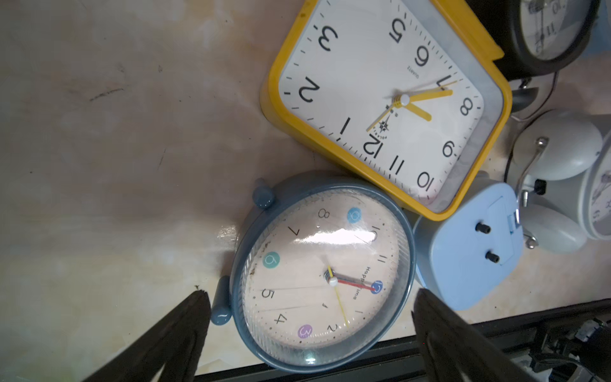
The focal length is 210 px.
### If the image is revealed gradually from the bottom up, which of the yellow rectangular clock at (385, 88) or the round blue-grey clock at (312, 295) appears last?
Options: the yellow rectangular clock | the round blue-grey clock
the yellow rectangular clock

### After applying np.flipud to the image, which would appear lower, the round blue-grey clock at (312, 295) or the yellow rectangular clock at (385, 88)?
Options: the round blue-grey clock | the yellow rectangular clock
the yellow rectangular clock

